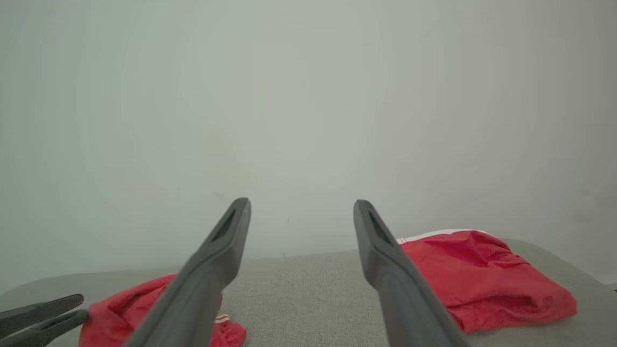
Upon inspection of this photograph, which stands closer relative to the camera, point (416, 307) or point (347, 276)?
point (416, 307)

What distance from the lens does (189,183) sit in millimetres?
647

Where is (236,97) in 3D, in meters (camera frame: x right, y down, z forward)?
(-0.164, -0.173, 0.595)

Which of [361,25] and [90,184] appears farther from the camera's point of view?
[90,184]

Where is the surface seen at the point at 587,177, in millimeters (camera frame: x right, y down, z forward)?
(630, 10, 585)

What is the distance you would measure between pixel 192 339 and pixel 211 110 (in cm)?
60.8

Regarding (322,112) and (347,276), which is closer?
(347,276)

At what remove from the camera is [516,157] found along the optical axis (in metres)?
0.585

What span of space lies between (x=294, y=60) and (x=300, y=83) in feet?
0.160

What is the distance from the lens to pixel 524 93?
0.553m

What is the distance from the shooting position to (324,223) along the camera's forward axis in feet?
2.137

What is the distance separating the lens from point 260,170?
0.630 m

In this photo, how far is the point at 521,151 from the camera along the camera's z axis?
581 millimetres

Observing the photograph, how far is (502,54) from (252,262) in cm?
64.6

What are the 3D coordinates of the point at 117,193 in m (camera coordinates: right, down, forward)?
(-0.492, 0.053, 0.666)

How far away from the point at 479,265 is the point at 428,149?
31.2 cm

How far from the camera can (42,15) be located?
0.572 meters

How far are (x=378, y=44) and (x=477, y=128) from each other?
0.281 meters

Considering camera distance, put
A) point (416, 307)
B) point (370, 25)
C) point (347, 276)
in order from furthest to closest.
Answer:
point (370, 25)
point (347, 276)
point (416, 307)

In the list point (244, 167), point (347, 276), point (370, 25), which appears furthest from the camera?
point (244, 167)

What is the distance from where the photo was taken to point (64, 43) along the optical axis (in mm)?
586

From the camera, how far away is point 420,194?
0.619 metres

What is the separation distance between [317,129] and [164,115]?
36.2cm
